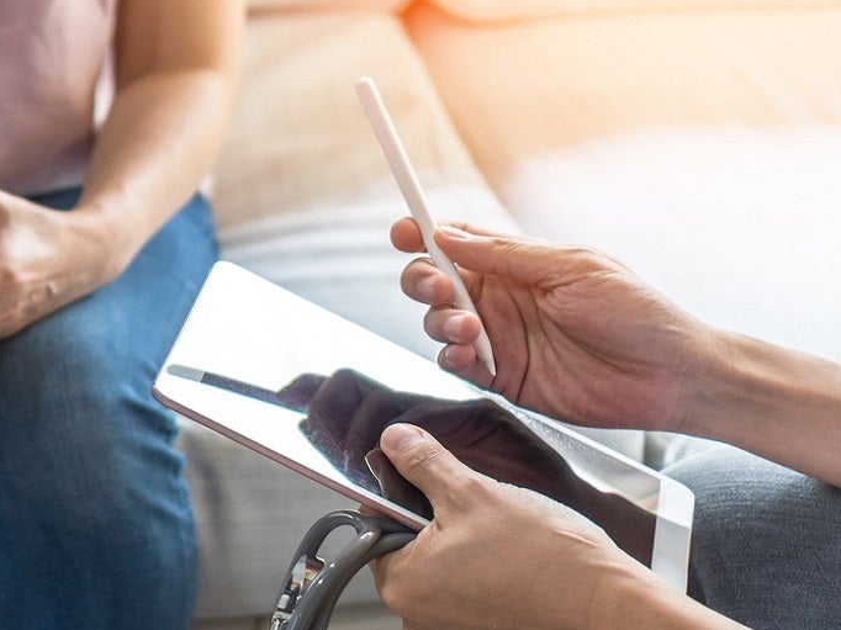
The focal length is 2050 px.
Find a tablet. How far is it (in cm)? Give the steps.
Position in the image: (373, 385)
Opposite edges: (179, 338), (689, 528)
Size in pixels = √((689 − 179)² + (528 − 338)²) = 544 px
True size ≈ 22.0 cm
Depth = focal length × true size ÷ size in pixels = 2050 × 22.0 ÷ 544 = 82.9 cm
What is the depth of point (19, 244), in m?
0.94
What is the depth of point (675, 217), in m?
1.17
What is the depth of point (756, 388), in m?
0.88
